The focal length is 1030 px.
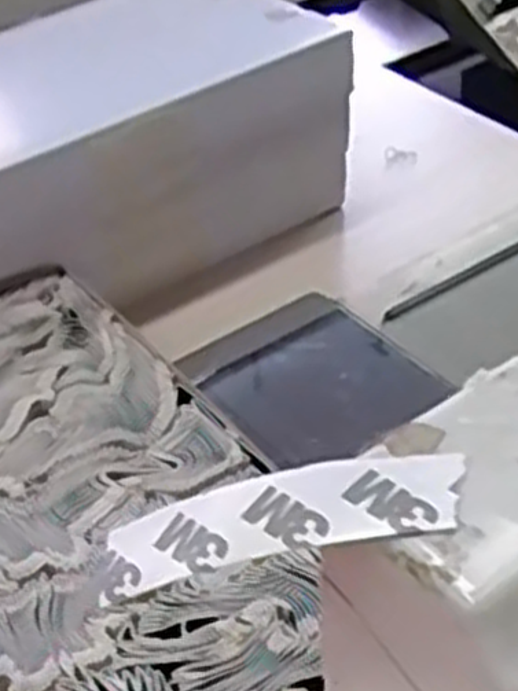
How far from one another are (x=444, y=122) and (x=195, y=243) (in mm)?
247

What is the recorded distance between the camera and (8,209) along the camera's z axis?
0.551 meters

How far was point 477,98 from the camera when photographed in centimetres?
193.9

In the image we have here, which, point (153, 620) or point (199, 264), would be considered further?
point (199, 264)

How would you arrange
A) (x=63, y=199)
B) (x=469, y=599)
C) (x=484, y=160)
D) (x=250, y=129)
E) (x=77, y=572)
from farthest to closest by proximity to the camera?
(x=484, y=160) → (x=250, y=129) → (x=63, y=199) → (x=77, y=572) → (x=469, y=599)

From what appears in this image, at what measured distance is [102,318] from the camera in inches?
21.30

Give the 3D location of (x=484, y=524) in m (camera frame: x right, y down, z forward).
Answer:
(0.033, 0.026, 0.151)

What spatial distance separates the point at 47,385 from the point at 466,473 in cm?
37.1

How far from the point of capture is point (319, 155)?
67.2 centimetres

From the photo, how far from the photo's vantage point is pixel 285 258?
67.4cm

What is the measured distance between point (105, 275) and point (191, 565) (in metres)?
0.243

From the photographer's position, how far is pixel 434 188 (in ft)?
2.468

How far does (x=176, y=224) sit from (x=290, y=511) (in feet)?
1.562

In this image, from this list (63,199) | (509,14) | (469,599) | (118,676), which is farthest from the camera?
(509,14)

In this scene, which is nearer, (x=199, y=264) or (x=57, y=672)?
(x=57, y=672)

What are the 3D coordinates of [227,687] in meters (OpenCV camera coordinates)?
(-0.011, 0.124, 0.366)

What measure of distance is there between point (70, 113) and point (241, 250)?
0.142 meters

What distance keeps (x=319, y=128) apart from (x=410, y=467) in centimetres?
52.6

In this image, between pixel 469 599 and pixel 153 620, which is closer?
pixel 469 599

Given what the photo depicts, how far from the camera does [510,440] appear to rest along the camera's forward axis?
16.2 centimetres

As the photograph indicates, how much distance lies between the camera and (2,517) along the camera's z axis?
440 millimetres

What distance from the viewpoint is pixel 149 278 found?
0.626 metres

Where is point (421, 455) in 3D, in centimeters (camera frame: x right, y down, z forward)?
(2.5, 1.7, 16.1)
